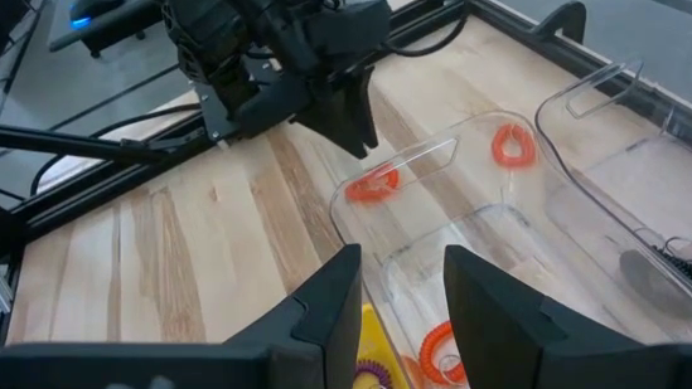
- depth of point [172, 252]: 486 mm
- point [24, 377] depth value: 38 mm
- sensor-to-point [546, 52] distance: 490 mm
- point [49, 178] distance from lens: 650 mm
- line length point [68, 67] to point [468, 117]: 3883 mm
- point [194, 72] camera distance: 506 mm
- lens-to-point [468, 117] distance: 472 mm
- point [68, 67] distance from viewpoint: 3384 mm
